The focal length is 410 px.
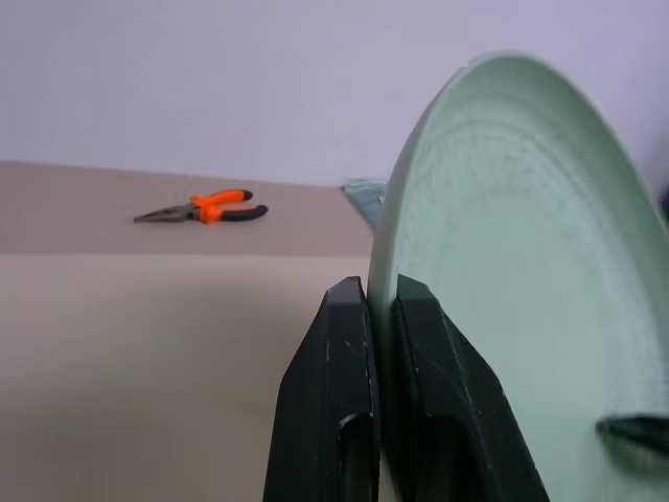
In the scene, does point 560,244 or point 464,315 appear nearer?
point 464,315

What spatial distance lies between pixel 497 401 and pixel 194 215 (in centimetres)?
47.9

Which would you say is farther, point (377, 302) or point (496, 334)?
point (496, 334)

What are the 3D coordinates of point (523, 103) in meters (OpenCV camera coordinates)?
(0.074, -0.059, 0.161)

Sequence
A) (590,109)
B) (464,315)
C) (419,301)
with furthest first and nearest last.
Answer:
(590,109) > (464,315) > (419,301)

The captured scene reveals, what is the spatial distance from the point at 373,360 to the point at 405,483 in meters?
0.02

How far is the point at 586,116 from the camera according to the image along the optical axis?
6.94 inches

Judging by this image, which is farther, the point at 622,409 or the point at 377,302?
the point at 622,409

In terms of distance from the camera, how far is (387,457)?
7.3 centimetres

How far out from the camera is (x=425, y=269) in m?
0.12

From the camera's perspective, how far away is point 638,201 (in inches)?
7.70

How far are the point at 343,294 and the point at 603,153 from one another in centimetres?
17.1

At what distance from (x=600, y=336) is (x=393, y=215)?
15.4 centimetres

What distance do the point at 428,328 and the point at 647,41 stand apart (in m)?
1.01

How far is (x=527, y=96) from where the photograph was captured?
161mm

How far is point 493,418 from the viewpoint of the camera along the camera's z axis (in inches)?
2.39

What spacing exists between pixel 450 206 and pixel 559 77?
79 mm

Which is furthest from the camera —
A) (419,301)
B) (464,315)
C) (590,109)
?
(590,109)

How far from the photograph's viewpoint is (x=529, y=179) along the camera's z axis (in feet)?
0.56

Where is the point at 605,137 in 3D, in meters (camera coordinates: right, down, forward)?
(0.122, -0.052, 0.183)

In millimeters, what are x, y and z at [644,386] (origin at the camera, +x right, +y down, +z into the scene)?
(145, 63, 191)

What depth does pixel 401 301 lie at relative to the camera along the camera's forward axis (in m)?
0.08

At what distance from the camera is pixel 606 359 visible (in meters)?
0.18
